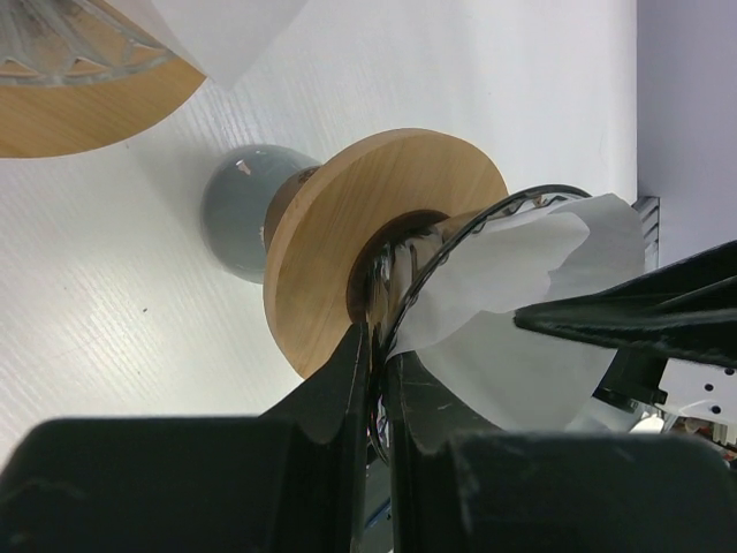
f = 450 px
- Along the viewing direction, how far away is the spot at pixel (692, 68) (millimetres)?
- From the lens, the spot at pixel (692, 68) is about 561 millimetres away.
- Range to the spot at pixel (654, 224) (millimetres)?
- Looking through the camera, the spot at pixel (654, 224) is about 696 millimetres away.
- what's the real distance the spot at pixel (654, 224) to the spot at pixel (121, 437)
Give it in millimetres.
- Straight-line distance, the spot at pixel (654, 224) to the spot at pixel (121, 437): 811 millimetres.
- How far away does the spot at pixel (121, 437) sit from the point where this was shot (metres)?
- Relative to the camera, the spot at pixel (121, 437) sits at a depth of 0.033 metres.
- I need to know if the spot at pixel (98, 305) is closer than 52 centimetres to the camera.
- yes
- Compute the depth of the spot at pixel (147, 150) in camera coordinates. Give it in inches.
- The z-distance from the camera to the spot at pixel (147, 150) is 9.8 inches.
